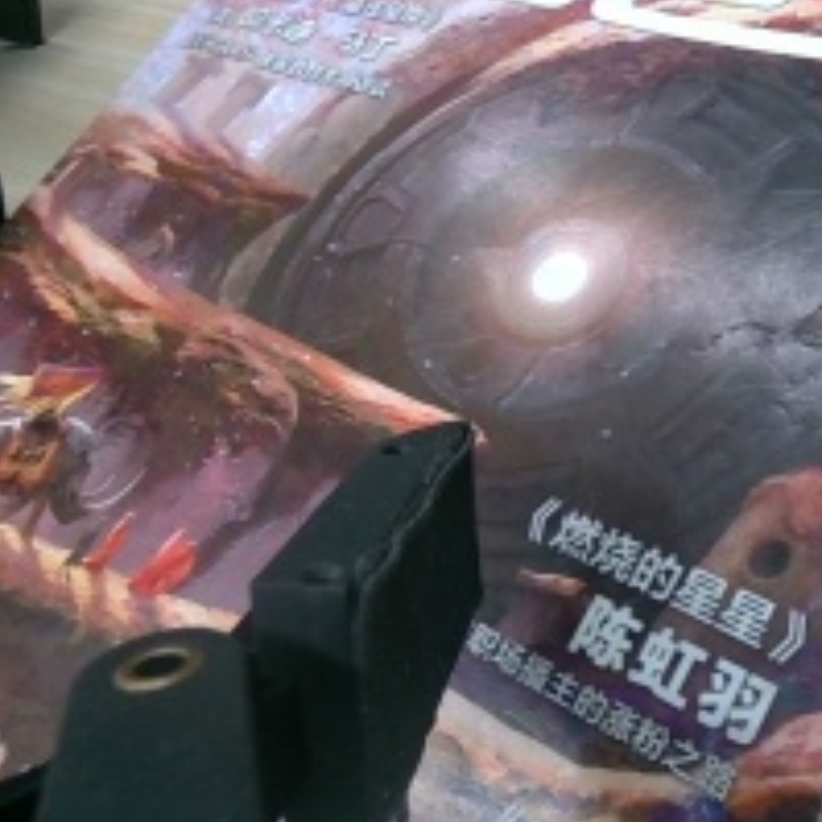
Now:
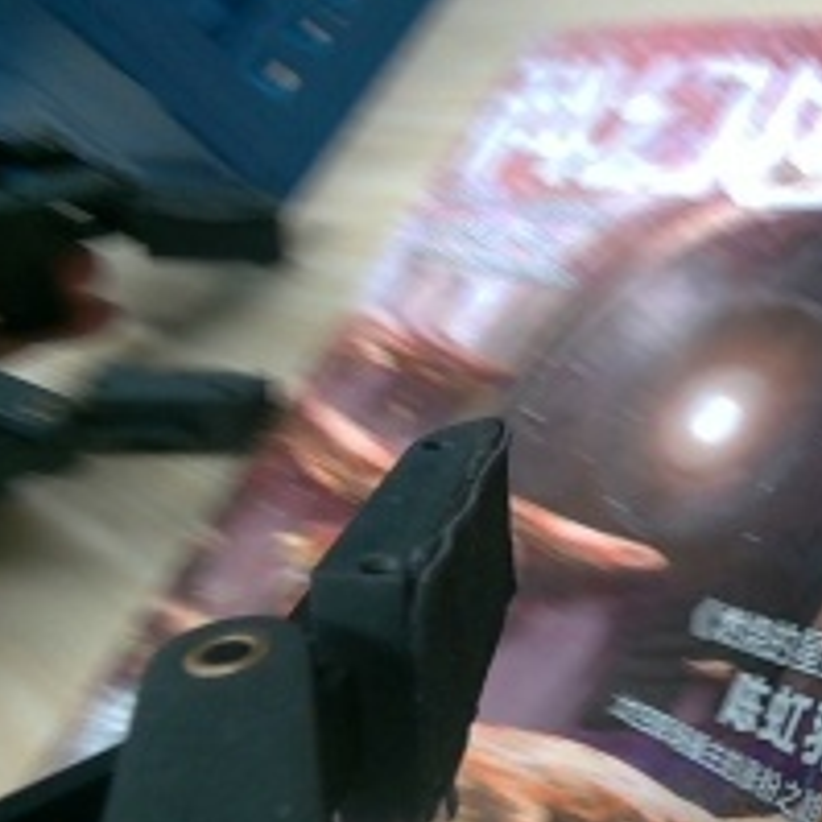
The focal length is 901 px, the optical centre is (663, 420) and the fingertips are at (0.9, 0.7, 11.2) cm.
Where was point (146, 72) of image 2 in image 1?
out of view
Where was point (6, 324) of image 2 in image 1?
out of view
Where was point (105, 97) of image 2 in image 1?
out of view
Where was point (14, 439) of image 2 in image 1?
out of view
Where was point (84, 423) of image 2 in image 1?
out of view
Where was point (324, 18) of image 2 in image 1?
out of view
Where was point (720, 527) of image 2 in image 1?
[559, 408]
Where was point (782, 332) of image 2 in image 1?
[646, 184]
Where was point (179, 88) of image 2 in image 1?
out of view
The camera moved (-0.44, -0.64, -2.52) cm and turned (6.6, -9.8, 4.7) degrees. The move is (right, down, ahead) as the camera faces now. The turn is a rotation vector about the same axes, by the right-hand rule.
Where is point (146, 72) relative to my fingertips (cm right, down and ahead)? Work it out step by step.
Match in image 1: out of view, so can't triangulate
Estimated depth ≈ 24.8 cm
Right of the camera ≈ -14.4 cm
Down from the camera ≈ -9.7 cm
From the fingertips = (right, down, depth) − fingertips = (-14.4, -9.7, 24.8) − (0.9, 0.7, 11.2) = (-15.3, -10.4, 13.6) cm
Between the fingers? no
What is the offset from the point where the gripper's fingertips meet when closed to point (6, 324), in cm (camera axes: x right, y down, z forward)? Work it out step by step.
Match in image 1: out of view, so can't triangulate
Estimated depth ≈ 24.3 cm
Right of the camera ≈ -17.9 cm
Down from the camera ≈ -2.6 cm
From the fingertips = (right, down, depth) − fingertips = (-17.9, -2.6, 24.3) − (0.9, 0.7, 11.2) = (-18.8, -3.3, 13.1) cm
Between the fingers? no
